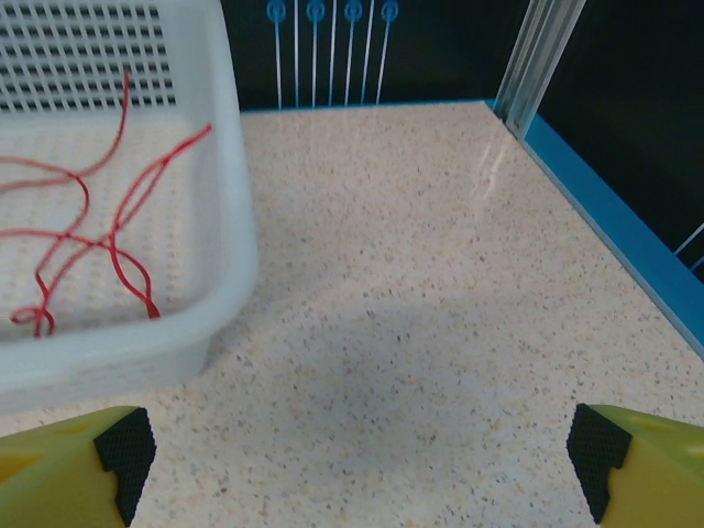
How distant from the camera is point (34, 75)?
1.166 feet

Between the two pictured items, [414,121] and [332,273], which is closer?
[332,273]

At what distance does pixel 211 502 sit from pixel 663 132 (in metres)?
0.434

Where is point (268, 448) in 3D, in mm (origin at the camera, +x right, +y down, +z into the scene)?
(-44, 94, 225)

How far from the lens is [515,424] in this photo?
0.808ft

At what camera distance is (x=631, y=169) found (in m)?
0.397

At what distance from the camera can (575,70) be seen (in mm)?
442

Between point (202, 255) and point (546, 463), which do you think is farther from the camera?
point (202, 255)

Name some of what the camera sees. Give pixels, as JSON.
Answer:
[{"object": "red cables", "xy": [95, 242]}]

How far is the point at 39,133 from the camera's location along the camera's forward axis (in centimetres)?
36.5

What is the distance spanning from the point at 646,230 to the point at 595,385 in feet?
0.652

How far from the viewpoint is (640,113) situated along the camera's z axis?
1.249ft

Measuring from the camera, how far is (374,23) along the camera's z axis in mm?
422

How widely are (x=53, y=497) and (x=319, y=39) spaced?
0.439 metres

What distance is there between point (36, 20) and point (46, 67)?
34 mm

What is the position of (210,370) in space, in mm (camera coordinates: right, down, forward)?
(-83, 59, 249)

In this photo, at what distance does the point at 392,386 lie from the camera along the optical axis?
0.834ft

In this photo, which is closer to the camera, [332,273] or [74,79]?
[332,273]
